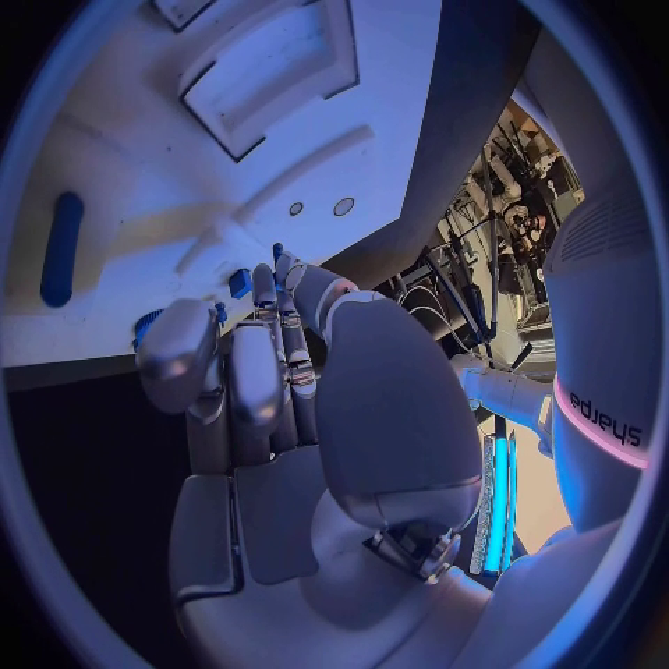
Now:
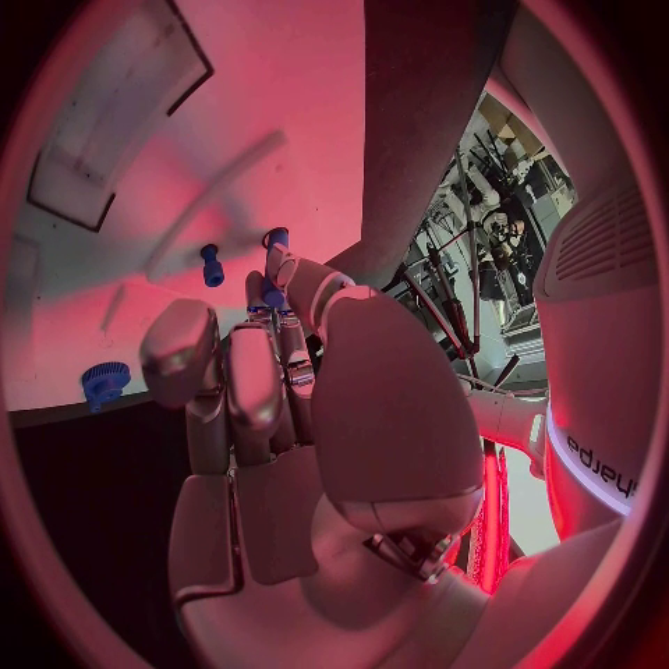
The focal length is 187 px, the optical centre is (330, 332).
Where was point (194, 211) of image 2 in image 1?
[297, 171]
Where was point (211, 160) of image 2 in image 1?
[321, 136]
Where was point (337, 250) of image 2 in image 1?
[382, 224]
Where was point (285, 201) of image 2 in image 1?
[358, 177]
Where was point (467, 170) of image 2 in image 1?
[489, 160]
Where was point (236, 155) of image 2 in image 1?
[338, 137]
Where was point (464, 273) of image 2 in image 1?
[483, 263]
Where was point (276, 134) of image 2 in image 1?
[365, 128]
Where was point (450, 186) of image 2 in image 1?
[472, 174]
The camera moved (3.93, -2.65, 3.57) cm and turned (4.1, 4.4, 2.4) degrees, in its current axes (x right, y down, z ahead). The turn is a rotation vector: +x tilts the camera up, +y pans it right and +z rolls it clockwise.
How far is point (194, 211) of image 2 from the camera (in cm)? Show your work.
Match in image 1: (297, 171)
Lens distortion: too large to triangulate
Estimated depth ≈ 7.7 cm
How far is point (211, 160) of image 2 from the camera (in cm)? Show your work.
Match in image 1: (321, 136)
Lens distortion: too large to triangulate
Estimated depth ≈ 6.4 cm
